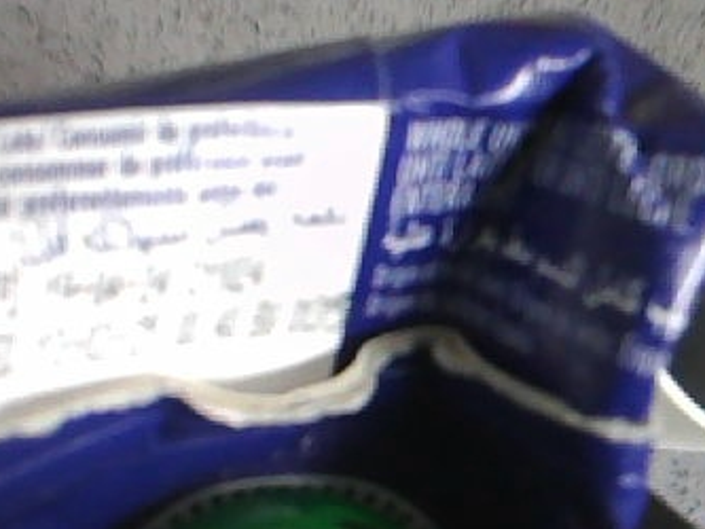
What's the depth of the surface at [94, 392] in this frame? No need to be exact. The surface at [94, 392] is at a depth of 0.07 m.
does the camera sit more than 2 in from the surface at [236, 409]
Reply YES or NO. YES
